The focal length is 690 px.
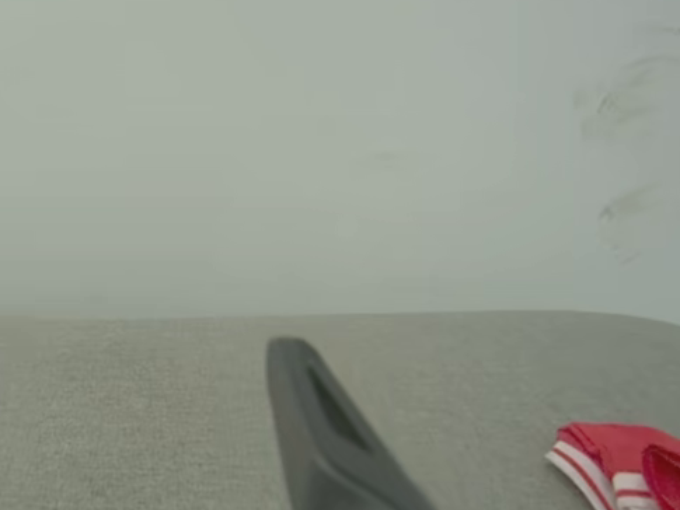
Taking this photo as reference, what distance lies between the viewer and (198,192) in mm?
636

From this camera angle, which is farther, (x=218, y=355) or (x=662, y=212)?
(x=662, y=212)

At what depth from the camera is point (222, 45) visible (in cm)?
59.7

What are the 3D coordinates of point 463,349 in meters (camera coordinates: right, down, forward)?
(0.073, 0.060, 0.467)

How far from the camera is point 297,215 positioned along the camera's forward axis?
66.0cm

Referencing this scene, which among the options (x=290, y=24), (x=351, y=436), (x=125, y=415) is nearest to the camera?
(x=351, y=436)

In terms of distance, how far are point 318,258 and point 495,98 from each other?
0.646 feet

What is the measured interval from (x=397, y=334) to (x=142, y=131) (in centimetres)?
29.6

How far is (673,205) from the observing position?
71.1 cm

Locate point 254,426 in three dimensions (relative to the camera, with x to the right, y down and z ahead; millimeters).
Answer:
(-42, 88, 352)

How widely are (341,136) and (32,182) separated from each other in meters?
0.284

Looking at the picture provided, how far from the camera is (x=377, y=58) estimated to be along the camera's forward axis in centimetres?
62.3

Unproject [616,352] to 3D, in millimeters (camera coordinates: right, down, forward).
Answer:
(164, 62, 487)

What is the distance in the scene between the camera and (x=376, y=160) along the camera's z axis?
65.4cm

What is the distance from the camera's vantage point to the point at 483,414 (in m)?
0.392

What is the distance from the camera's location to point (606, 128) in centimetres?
67.5

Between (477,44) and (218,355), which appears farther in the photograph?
(477,44)

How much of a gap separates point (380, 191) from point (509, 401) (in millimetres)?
296

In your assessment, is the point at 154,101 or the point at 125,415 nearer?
the point at 125,415

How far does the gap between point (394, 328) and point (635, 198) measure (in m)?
0.314

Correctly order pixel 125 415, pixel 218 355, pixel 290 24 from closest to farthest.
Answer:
pixel 125 415, pixel 218 355, pixel 290 24

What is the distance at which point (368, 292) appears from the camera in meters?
0.697

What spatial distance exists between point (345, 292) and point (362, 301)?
0.064ft
